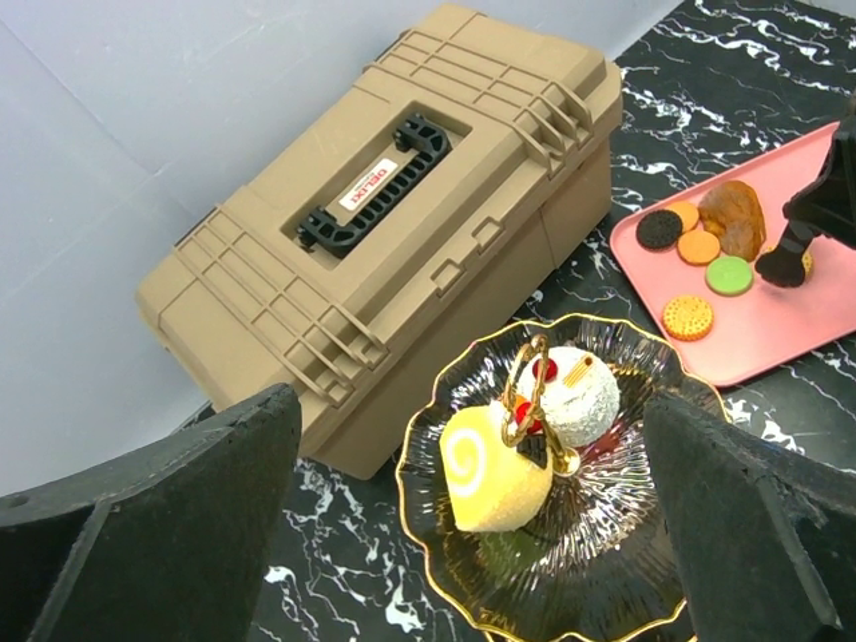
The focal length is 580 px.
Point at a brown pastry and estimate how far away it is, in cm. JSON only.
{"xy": [732, 214], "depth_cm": 59.6}
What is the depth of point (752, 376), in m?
0.529
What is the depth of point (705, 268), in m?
0.598
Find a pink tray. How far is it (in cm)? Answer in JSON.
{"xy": [775, 324], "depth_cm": 54.9}
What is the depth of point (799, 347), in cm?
53.3
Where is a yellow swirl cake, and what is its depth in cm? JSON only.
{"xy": [499, 482], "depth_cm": 26.6}
